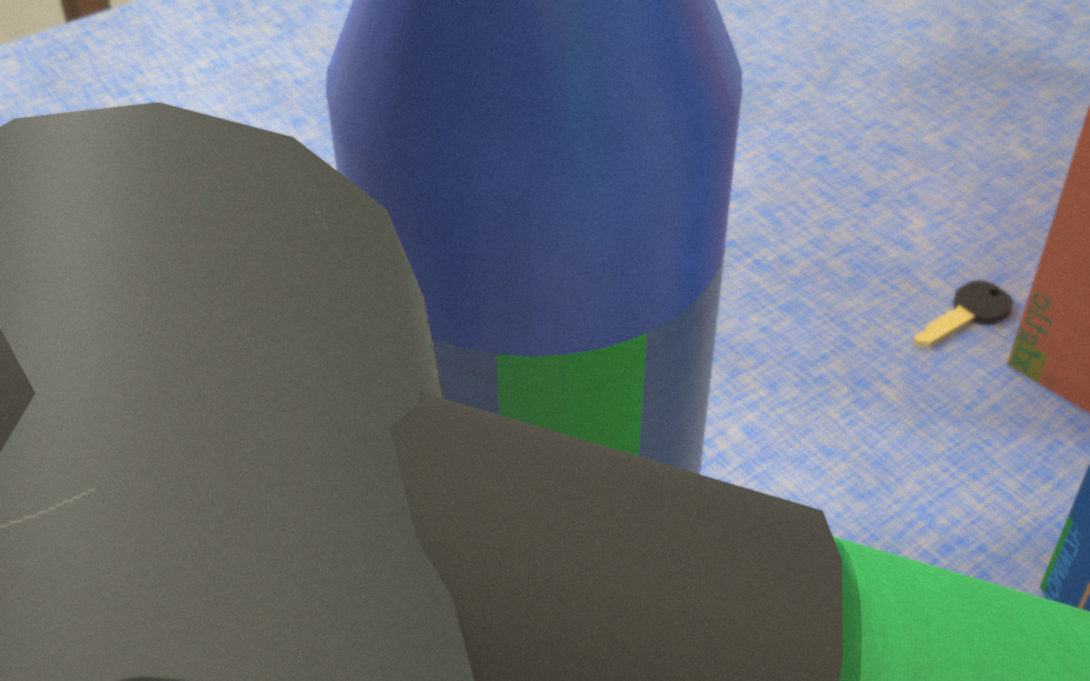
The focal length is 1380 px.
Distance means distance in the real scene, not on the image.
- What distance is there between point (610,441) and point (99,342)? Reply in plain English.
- Straight line: 0.153 meters.
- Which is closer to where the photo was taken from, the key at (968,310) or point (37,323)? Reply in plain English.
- Point (37,323) is nearer.
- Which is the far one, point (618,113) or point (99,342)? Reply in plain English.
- Point (618,113) is further.
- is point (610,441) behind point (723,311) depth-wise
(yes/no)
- no
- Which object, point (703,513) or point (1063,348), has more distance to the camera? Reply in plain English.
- Point (1063,348), by depth.
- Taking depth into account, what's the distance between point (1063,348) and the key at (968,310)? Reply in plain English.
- They're about 0.043 meters apart.
